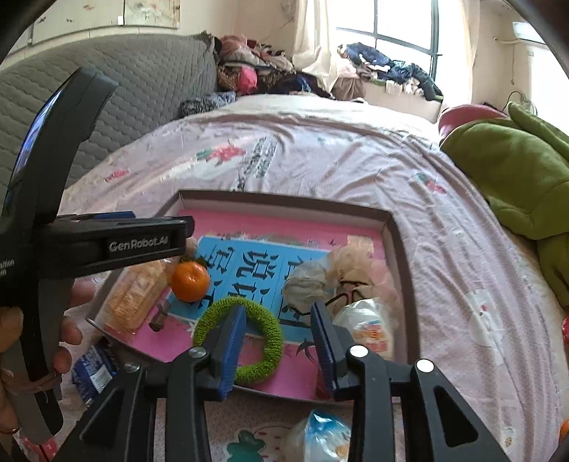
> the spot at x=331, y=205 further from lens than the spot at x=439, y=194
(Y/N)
N
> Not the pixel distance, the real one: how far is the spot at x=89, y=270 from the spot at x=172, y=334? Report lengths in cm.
Looks like 13.7 centimeters.
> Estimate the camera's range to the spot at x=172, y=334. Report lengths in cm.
Maybe 17.4 centimeters.
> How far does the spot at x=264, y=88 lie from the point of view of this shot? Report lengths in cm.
It's roughly 147.4 centimeters from the lens.
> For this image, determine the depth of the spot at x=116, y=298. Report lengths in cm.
I'd say 16.8 centimeters.
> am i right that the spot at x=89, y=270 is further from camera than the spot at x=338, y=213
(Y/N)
N
